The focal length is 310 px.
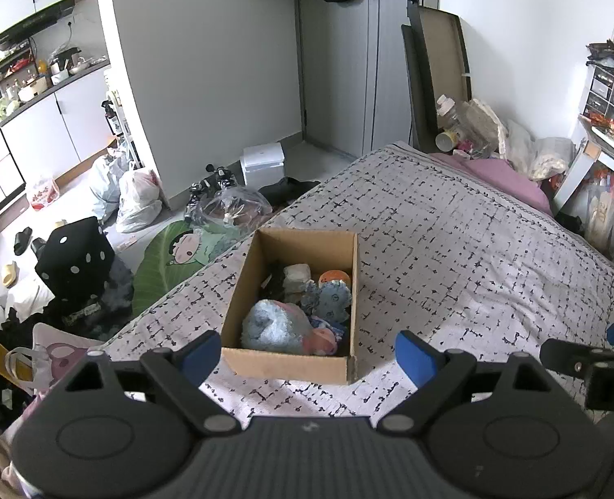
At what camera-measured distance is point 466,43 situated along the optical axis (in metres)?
0.832

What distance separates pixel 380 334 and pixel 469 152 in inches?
27.58

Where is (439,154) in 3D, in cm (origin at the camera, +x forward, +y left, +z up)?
(77.6, -37.3, 27.4)

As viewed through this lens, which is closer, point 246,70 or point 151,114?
point 151,114

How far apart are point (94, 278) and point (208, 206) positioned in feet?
1.883

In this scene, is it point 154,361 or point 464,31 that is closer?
point 154,361

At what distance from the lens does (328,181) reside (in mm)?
676

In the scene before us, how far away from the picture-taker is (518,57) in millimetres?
712

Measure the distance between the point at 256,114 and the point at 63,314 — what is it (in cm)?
136.4

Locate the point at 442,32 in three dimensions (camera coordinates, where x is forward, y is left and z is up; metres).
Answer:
(0.769, -0.460, 0.753)

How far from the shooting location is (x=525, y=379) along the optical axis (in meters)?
0.072

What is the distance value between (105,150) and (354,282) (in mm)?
2406

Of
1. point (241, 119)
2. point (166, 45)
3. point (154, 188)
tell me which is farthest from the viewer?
point (241, 119)

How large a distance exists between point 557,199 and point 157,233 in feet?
5.157

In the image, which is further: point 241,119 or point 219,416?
point 241,119

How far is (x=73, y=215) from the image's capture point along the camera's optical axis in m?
1.465

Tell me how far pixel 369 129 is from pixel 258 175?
0.609 m

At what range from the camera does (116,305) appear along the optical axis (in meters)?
1.005

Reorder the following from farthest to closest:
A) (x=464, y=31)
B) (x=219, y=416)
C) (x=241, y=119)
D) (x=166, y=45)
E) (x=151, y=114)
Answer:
(x=241, y=119) → (x=151, y=114) → (x=166, y=45) → (x=464, y=31) → (x=219, y=416)

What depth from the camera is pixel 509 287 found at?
44.7 cm

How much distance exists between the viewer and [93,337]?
0.915m

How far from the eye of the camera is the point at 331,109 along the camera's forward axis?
5.060ft

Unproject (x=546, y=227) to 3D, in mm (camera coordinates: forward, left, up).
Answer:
(530, -543, 57)
